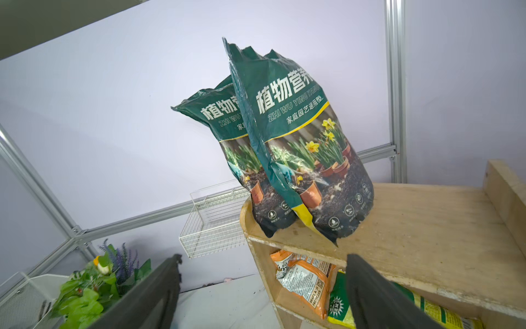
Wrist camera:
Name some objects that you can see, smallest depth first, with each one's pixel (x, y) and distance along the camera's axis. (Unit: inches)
- green leafy plant: [308, 161]; 11.4 in
- green plant soil bag: [297, 138]; 12.3 in
- green plant soil bag: [217, 108]; 13.9 in
- green and yellow bag: [339, 312]; 15.4 in
- orange plastic bag: [309, 278]; 17.2 in
- green leafy plant: [88, 293]; 17.6 in
- purple flower: [124, 266]; 21.7 in

